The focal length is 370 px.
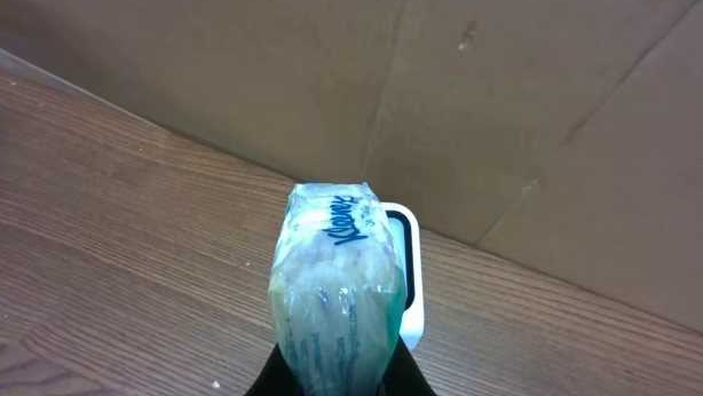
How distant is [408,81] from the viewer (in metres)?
0.282

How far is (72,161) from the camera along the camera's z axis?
42.0cm

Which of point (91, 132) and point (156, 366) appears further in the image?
point (91, 132)

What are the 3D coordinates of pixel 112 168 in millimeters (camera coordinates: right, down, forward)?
(-271, -33, 421)

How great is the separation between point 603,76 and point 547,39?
0.140ft

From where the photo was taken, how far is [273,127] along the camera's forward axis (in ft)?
1.296

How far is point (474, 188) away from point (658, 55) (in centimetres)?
16.9

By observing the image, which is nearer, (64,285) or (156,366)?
(156,366)

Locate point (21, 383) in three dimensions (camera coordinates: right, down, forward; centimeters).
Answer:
(-26.7, 15.1, 30.1)

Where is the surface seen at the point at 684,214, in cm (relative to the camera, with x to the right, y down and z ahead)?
(25.7, 1.3, 28.2)

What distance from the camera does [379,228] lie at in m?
0.084

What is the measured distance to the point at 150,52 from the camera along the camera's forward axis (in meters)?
0.387

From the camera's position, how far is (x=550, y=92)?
24.6 cm

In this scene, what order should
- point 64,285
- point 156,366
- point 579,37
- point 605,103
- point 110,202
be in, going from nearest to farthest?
point 579,37 → point 605,103 → point 156,366 → point 64,285 → point 110,202

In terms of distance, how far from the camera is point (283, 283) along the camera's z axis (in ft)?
0.238

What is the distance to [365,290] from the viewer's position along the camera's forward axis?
72 mm

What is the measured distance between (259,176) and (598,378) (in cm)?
40.5

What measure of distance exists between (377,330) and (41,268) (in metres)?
0.413

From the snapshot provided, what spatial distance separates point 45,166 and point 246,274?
266mm

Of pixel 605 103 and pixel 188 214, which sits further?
pixel 188 214

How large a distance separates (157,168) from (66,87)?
0.192 metres

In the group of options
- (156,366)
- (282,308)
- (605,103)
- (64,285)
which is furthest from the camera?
(64,285)

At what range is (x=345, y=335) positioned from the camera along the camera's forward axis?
69 millimetres
